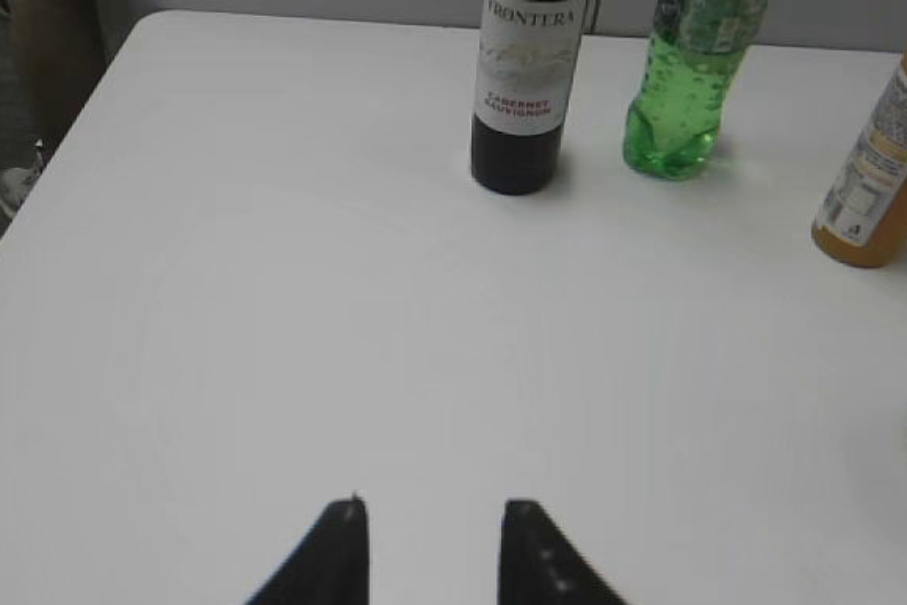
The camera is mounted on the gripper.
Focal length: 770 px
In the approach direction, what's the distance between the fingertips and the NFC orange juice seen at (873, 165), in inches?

Around 13.7 in.

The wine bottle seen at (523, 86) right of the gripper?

Yep.

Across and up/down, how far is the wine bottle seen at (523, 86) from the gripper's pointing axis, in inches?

Right 2.3 in, then up 2.4 in.

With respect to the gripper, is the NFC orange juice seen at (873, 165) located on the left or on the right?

Right.

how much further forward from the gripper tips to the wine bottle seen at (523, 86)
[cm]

Around 39.4 cm.

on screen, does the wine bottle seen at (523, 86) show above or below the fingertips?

Above.

